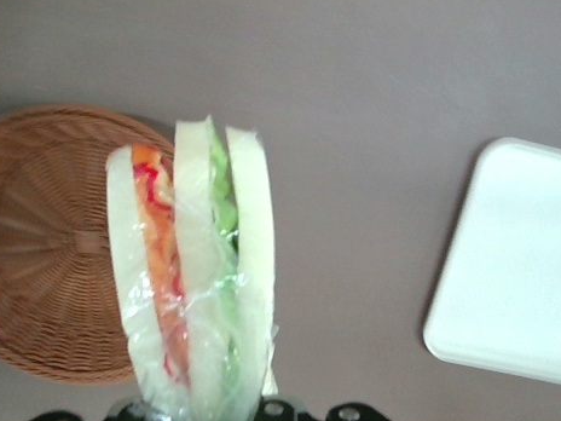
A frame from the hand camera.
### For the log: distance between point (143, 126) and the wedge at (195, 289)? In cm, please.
36.0 centimeters

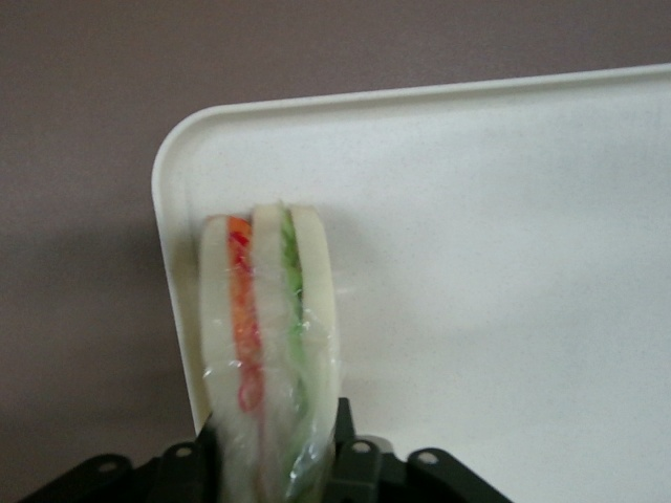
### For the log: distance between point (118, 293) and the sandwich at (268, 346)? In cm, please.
10.6 centimeters

